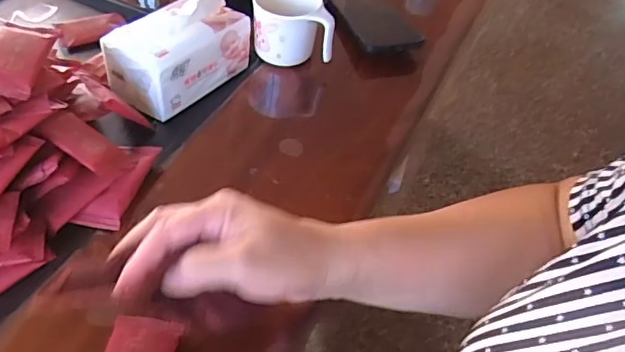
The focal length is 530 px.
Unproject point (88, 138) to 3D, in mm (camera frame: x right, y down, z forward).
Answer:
(-197, -33, 445)

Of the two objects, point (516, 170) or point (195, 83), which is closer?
point (195, 83)

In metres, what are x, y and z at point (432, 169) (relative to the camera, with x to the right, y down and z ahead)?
(0.315, -0.020, 1.460)

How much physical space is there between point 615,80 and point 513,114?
551 millimetres

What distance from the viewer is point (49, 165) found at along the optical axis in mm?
402

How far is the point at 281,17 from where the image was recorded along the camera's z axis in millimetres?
550

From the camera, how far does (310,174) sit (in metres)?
0.50

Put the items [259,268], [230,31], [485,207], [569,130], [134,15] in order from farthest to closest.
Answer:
[569,130]
[134,15]
[230,31]
[485,207]
[259,268]

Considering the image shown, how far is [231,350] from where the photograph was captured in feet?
1.20

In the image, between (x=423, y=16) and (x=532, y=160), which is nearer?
(x=423, y=16)

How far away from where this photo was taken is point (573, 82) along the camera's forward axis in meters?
2.02

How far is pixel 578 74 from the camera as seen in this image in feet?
6.78

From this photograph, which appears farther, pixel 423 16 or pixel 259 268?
pixel 423 16

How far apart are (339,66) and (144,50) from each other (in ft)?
0.76

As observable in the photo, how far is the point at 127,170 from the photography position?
448mm

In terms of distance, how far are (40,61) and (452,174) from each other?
120.5 centimetres

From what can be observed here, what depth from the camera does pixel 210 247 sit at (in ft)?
1.04

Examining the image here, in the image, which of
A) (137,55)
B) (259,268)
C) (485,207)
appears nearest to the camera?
(259,268)

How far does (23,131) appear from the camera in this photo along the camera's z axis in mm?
397

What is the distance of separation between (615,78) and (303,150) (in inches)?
77.66

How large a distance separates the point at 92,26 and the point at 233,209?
0.42 metres

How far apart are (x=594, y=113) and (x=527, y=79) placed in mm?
266

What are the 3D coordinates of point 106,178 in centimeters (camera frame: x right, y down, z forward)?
(-17.6, 0.2, 43.6)
